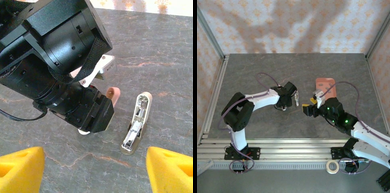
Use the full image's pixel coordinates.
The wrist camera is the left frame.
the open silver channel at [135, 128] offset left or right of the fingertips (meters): 0.072 to the right
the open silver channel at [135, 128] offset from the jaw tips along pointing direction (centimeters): 15.5
